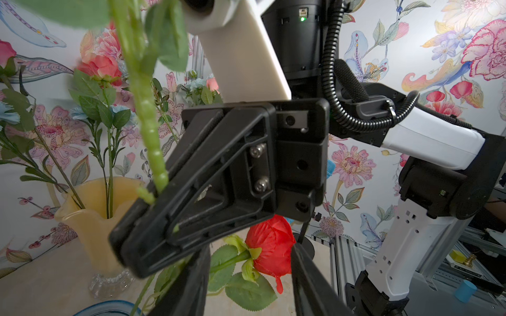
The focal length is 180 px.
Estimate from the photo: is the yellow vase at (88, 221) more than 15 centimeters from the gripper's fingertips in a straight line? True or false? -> true
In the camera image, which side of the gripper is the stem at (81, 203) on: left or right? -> left
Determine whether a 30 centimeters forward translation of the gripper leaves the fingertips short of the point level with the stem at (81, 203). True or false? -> false
